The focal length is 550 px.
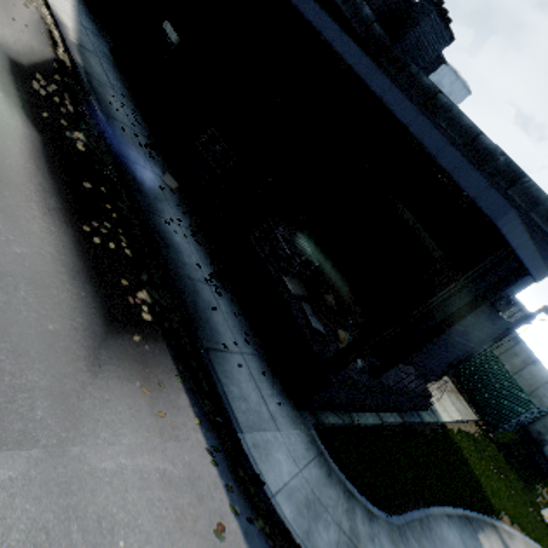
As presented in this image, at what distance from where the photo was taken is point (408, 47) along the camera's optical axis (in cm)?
1835

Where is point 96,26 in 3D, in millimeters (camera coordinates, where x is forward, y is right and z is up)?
(18983, -6519, 9073)

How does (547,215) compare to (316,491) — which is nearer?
(316,491)

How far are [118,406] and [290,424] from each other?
4.56 meters

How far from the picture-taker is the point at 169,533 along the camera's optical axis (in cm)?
765

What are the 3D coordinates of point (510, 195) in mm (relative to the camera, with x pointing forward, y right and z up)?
(14677, 6077, 2139)

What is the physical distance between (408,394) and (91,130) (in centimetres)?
1144

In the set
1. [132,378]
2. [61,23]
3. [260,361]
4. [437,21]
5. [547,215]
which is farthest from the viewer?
[437,21]

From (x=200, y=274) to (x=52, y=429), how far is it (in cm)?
622

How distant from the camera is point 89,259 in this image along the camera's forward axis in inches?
393

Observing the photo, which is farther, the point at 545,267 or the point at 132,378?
the point at 545,267

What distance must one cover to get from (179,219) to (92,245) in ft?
12.5

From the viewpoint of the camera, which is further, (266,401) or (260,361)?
(260,361)

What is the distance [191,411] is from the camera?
9694mm

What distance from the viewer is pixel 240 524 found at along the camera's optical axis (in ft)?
29.4

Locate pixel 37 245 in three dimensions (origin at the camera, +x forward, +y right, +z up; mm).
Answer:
(9000, -3966, 513)

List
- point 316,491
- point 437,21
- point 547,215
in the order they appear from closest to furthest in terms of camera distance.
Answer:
point 316,491
point 547,215
point 437,21

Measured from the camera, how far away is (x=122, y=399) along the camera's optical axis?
8.45 meters

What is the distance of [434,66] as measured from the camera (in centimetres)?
2098

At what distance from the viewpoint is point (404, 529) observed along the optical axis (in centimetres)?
1312

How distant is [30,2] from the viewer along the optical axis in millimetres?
15763

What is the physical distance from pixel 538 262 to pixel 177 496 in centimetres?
915

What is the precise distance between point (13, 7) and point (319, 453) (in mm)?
14134
